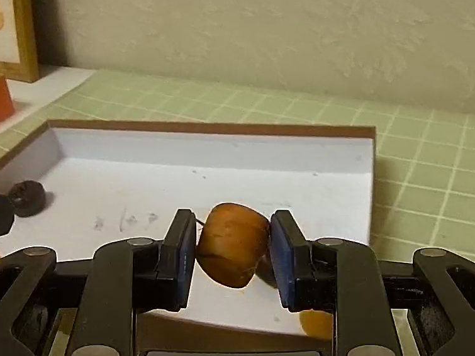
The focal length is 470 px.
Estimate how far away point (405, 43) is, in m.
0.483
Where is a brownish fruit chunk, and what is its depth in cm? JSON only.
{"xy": [232, 245], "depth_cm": 12.2}
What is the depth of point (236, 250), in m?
0.122
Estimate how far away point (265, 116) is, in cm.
49.7
